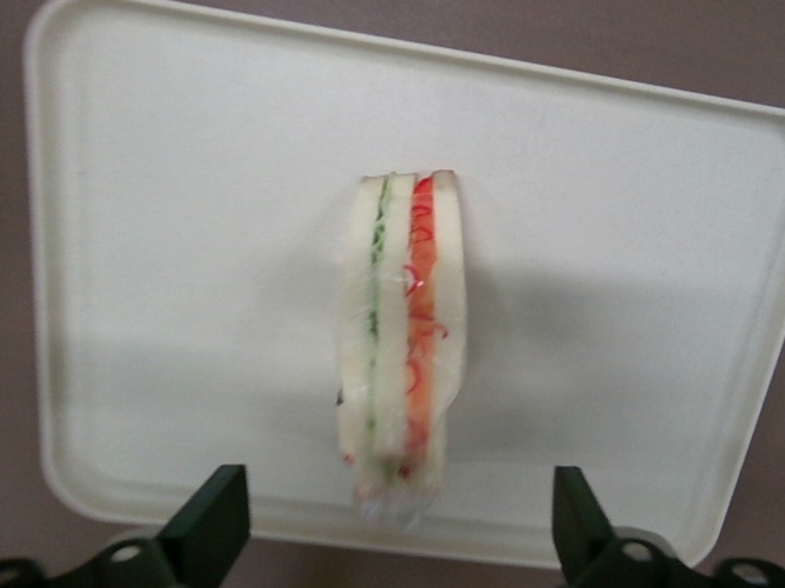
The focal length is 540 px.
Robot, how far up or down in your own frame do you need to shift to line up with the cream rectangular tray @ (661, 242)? Up 6.5 centimeters.
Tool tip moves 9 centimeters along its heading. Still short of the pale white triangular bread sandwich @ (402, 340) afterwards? Nope.
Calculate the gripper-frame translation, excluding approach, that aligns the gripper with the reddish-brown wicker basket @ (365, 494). Not found.
